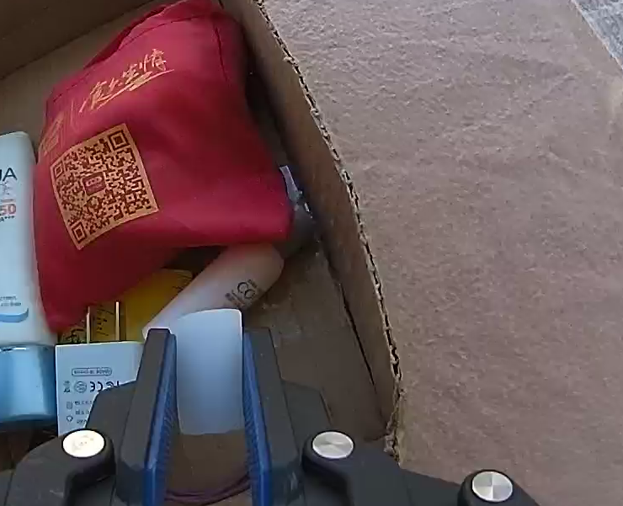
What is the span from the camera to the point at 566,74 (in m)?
0.208

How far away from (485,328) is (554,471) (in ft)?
0.203

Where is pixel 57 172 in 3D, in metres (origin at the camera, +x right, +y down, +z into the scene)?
(-0.090, -0.028, 0.169)

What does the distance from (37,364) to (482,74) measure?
0.220 m

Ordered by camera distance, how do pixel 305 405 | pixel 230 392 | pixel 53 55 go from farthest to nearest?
pixel 53 55, pixel 230 392, pixel 305 405

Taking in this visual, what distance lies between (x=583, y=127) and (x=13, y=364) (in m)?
0.251

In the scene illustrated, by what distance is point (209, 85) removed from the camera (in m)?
0.174

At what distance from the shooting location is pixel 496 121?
207 millimetres

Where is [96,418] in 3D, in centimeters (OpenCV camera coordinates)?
(-3.8, 3.1, 8.6)

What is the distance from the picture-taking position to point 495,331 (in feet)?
0.604

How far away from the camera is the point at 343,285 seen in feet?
0.607

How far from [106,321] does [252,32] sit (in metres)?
0.121

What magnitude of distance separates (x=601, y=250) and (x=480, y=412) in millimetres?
79

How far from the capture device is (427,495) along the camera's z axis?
0.260ft

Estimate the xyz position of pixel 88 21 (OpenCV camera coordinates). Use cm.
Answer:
(-11.8, -12.7, 24.5)

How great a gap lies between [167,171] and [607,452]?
0.192m

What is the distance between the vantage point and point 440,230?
198 mm

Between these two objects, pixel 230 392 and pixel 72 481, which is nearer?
pixel 72 481

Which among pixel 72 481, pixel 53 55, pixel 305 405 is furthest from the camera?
pixel 53 55

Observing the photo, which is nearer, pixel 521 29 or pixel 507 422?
pixel 507 422

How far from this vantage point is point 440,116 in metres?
0.211

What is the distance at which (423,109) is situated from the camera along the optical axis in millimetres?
213

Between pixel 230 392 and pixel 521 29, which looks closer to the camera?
pixel 230 392
